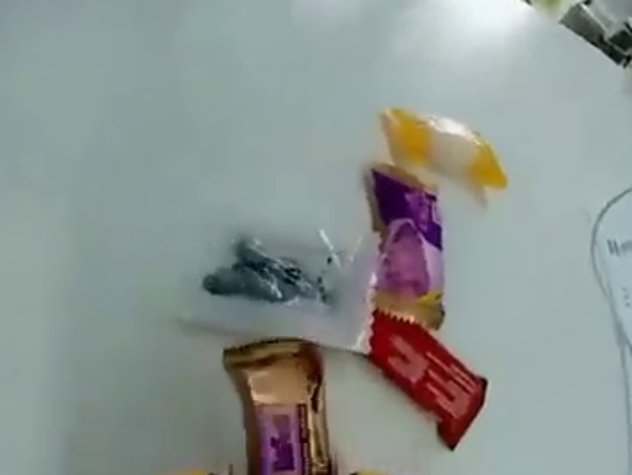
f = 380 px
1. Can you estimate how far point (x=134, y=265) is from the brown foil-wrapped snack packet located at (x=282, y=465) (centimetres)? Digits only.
10.4
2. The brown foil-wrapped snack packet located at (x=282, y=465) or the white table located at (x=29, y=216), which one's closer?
brown foil-wrapped snack packet
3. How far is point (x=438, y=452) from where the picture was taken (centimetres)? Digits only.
14.5
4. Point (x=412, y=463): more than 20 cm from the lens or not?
no
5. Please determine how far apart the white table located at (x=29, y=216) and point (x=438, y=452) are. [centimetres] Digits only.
22.8
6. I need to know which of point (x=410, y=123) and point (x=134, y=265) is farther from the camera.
point (x=410, y=123)
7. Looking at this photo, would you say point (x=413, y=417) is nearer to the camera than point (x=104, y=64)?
yes
